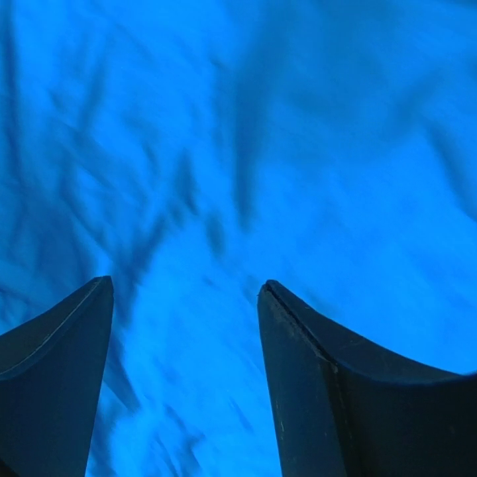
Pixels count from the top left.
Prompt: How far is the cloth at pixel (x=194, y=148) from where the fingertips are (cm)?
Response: Around 9.0 cm to the cloth at pixel (x=194, y=148).

